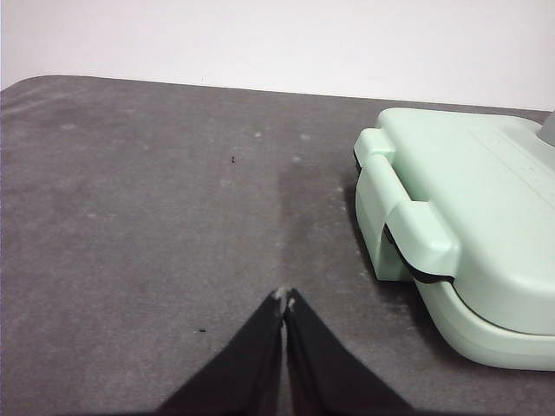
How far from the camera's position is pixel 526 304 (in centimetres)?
19.0

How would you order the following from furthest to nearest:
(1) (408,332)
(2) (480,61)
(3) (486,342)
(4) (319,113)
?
(2) (480,61), (4) (319,113), (1) (408,332), (3) (486,342)

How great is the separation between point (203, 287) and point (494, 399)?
19.5cm

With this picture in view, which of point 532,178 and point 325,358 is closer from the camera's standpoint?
point 325,358

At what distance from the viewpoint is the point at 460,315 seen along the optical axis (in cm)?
21.4

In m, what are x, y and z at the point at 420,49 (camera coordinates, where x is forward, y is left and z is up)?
(0.671, -0.231, 0.269)

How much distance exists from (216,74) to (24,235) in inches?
17.54

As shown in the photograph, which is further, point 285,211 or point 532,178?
point 285,211

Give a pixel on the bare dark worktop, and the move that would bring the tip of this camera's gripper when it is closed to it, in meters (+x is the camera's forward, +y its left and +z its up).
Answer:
[155, 216], offset (0.223, 0.114, 0.023)

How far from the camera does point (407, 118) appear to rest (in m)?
0.36

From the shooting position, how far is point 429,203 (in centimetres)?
25.4

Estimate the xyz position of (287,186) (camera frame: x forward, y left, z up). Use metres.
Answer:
(0.412, -0.004, 0.023)

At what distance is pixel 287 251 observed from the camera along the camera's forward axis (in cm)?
32.3

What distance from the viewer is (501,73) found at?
70.0cm

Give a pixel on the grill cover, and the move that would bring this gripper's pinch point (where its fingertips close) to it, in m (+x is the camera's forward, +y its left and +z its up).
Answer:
(469,216), offset (0.107, -0.107, 0.025)

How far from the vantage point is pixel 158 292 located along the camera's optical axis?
272 millimetres

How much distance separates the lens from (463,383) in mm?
236

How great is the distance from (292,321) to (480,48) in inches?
28.79

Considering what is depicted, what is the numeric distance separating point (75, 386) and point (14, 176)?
0.833 feet
